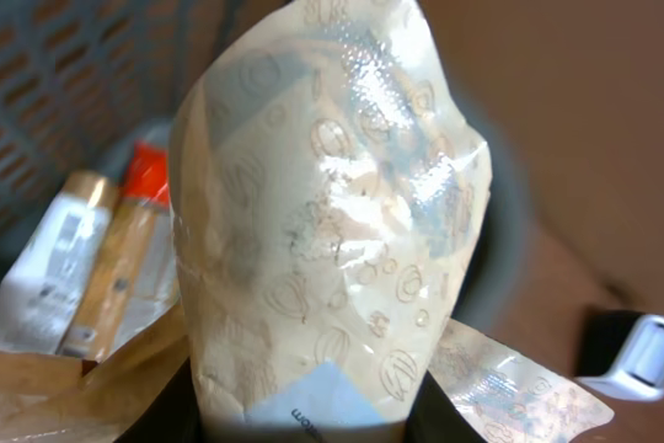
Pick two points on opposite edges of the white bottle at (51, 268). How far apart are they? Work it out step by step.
Physical size ≈ 5.9 cm
Edges: (22, 252), (85, 287)
Apparent size = √((85 − 22)² + (287 − 252)²) = 72 px
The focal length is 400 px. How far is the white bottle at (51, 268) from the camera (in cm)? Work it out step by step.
Depth = focal length × physical size ÷ apparent size = 400 × 5.9 ÷ 72 = 32.8 cm
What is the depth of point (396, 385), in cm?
6.7
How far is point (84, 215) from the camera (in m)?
0.34
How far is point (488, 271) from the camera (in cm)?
57.6
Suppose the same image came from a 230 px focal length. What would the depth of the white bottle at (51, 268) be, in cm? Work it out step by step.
Depth = focal length × physical size ÷ apparent size = 230 × 5.9 ÷ 72 = 18.8 cm
